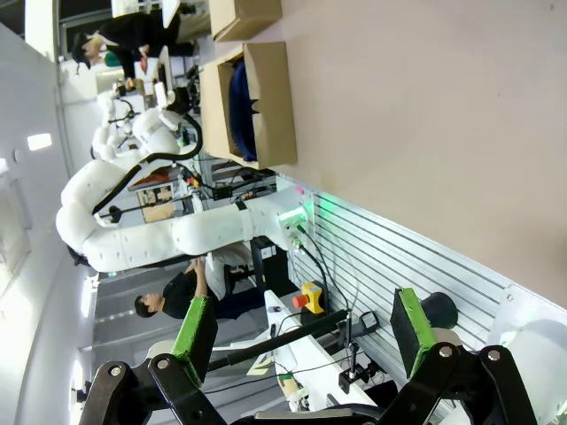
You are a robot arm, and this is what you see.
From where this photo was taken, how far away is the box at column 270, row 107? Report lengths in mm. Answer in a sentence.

The box at column 270, row 107 has a depth from the camera of 576 mm.

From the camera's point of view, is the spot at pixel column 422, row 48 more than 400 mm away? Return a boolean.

false

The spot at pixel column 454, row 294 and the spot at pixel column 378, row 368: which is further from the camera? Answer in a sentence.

Measured from the camera, the farther of the spot at pixel column 454, row 294 and the spot at pixel column 378, row 368 is the spot at pixel column 378, row 368.

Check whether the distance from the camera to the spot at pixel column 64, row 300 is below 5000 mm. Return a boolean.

true

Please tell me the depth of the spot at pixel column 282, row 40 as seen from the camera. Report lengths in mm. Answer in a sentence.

In this image, the depth of the spot at pixel column 282, row 40 is roughly 562 mm.

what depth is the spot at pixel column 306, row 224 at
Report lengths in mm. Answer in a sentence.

The estimated depth of the spot at pixel column 306, row 224 from the camera is 949 mm.

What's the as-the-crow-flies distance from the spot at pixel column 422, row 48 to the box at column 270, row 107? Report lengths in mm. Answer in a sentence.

The spot at pixel column 422, row 48 and the box at column 270, row 107 are 329 mm apart.

